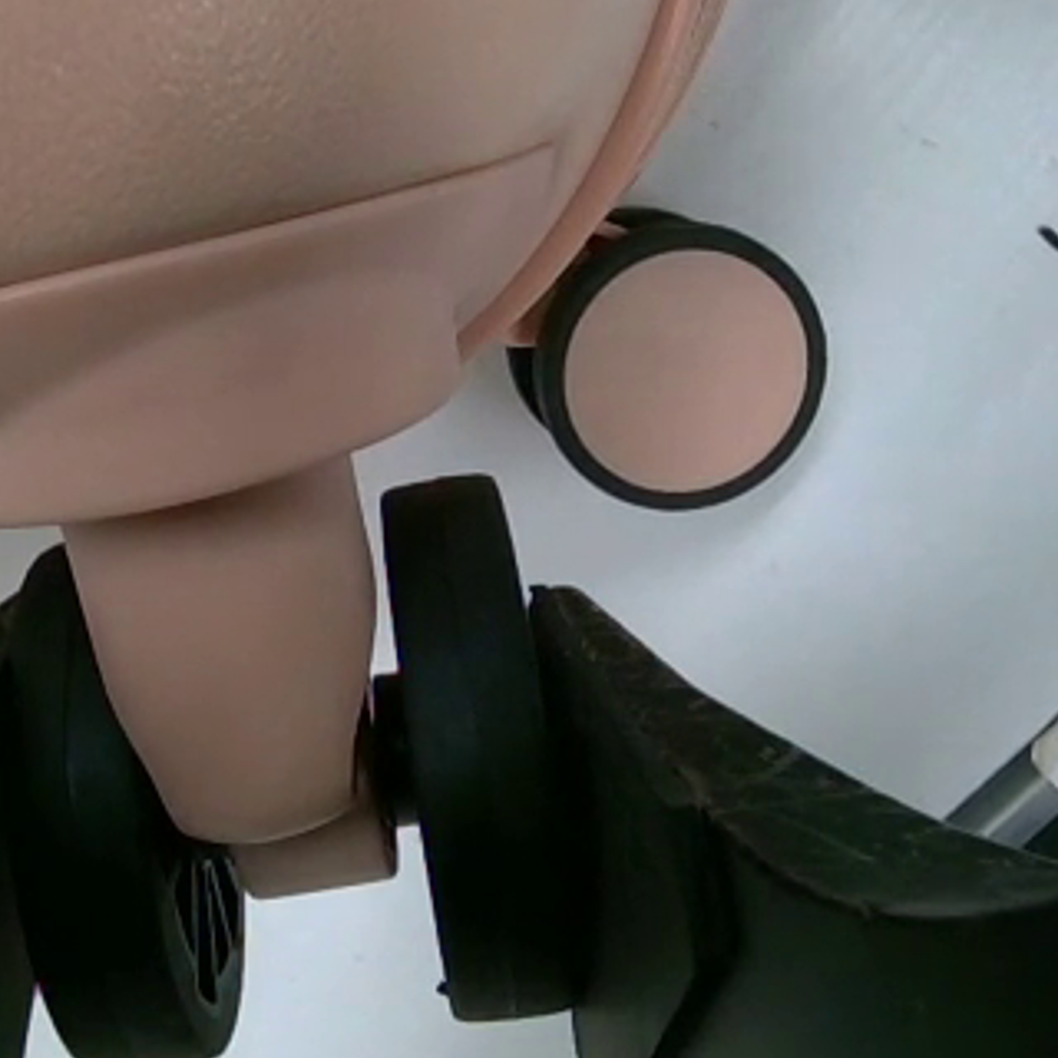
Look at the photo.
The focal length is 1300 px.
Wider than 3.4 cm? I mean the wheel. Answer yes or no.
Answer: No
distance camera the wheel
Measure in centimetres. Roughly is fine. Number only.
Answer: 12
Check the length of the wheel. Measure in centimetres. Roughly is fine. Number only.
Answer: 5
